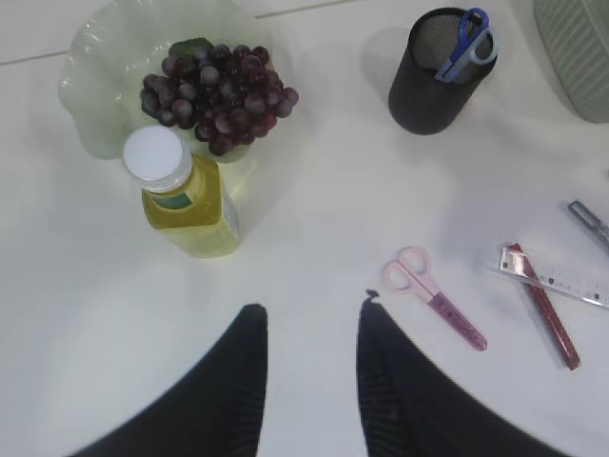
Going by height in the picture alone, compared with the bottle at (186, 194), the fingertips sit lower.
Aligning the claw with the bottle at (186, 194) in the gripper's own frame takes 0.09m left and 0.03m down.
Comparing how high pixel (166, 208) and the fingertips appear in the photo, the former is higher.
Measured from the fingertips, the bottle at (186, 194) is 0.23m away.
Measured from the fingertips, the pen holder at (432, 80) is 0.36m away.
